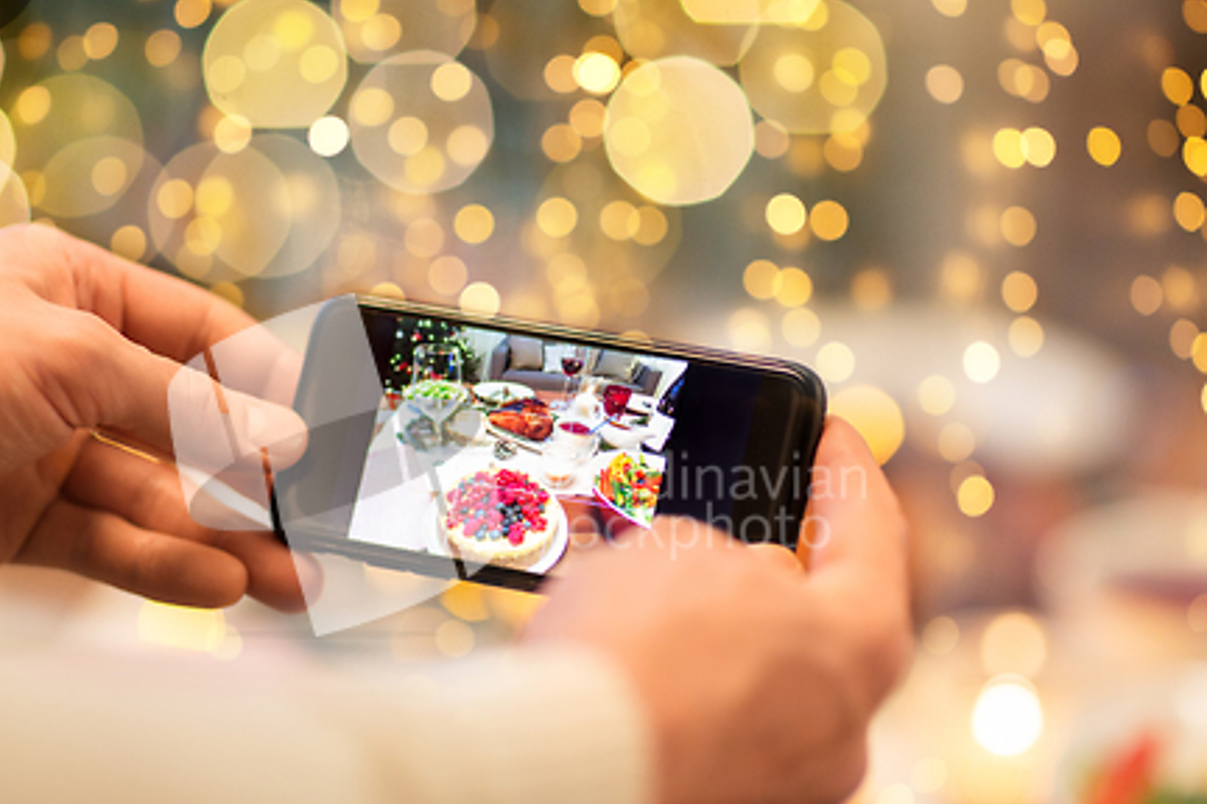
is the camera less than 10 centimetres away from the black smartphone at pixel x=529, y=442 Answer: No.
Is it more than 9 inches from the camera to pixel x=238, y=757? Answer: No.
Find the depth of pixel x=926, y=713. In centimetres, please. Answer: 26.4 centimetres.
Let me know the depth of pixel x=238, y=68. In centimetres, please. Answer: 31.1 centimetres.
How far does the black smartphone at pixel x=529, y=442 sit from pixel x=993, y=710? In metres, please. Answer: 0.170 metres.
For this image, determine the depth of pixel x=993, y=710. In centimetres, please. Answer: 25.9 centimetres.
